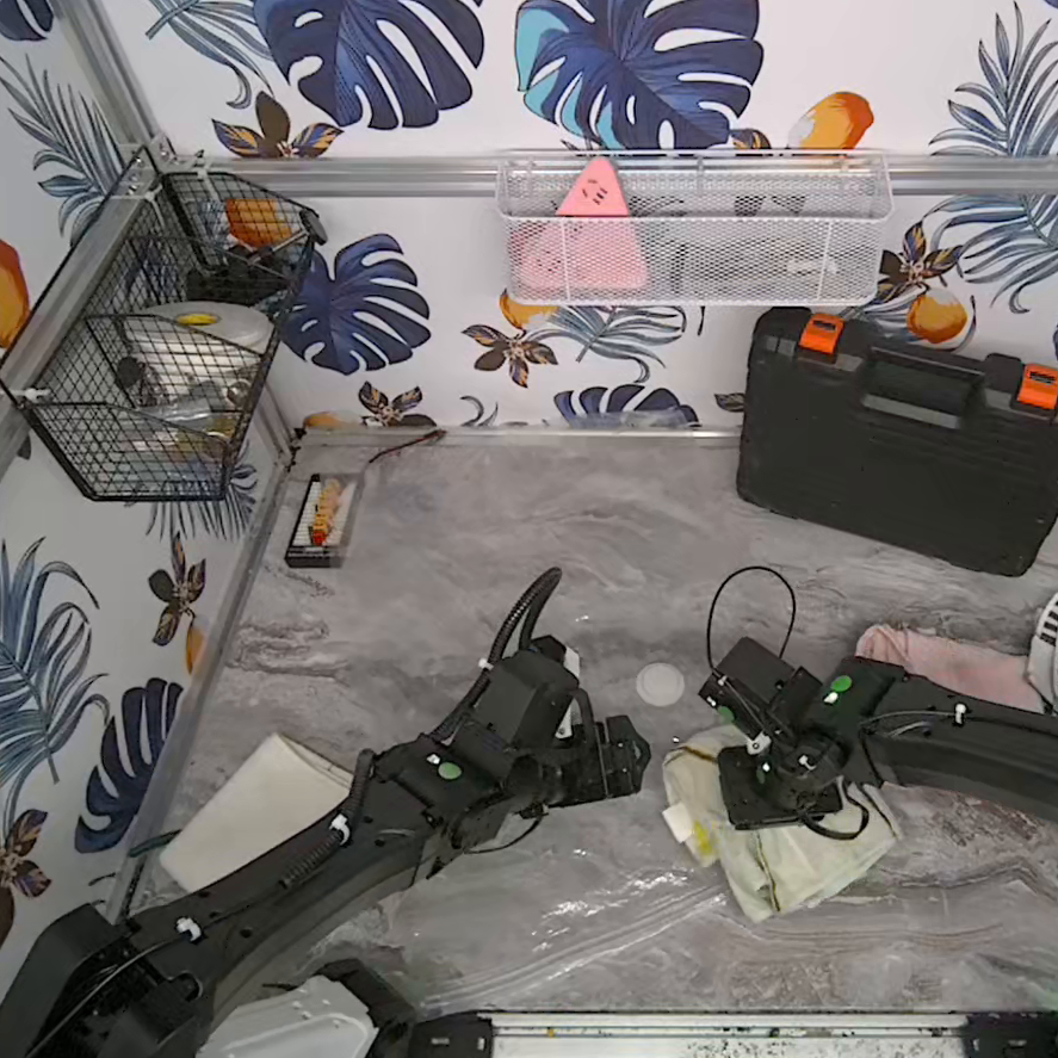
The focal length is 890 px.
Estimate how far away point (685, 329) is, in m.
1.14
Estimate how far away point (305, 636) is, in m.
1.03
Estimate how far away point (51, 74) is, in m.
0.81
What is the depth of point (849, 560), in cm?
111.0
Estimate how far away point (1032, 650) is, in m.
0.99
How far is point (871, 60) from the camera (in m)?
0.87
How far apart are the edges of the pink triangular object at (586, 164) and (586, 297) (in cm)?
13.1
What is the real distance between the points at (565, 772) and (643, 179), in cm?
60.2
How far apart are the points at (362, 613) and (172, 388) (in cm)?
32.5
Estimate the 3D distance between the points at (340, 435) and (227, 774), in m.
0.52
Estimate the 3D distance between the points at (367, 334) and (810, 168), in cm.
59.3
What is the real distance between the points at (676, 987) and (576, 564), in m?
0.49
